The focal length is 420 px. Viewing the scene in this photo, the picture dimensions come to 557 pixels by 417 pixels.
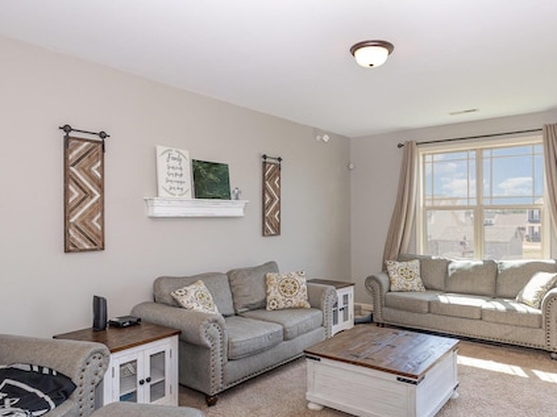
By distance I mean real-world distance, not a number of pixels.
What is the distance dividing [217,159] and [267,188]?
0.75 meters

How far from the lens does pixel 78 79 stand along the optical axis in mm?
3311

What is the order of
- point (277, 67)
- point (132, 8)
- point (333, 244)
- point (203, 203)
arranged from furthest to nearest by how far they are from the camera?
point (333, 244) > point (203, 203) > point (277, 67) > point (132, 8)

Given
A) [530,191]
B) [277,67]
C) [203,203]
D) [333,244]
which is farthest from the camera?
[333,244]

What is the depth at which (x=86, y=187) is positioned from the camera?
3.31m

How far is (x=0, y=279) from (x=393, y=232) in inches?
174

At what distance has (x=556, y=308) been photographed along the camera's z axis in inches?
148

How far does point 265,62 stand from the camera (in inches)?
130

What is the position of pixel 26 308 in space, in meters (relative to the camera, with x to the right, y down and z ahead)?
(-1.70, 0.69, 2.98)

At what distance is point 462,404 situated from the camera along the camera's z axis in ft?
9.50

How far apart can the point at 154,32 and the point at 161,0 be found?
43 cm

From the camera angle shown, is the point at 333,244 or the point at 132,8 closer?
the point at 132,8

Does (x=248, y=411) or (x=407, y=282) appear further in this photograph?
(x=407, y=282)

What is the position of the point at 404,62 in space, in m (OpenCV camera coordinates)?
(0.99, -1.13, 3.23)

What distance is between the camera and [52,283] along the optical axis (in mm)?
3102

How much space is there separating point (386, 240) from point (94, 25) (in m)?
4.33

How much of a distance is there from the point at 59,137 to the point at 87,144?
189 millimetres

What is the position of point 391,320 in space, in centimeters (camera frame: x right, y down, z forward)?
(136, 134, 486)

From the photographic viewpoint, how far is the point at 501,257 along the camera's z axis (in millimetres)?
4983

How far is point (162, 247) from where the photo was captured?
383 centimetres

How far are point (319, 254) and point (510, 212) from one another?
8.09 feet

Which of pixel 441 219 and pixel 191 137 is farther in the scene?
pixel 441 219

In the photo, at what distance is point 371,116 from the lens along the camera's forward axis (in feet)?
16.3
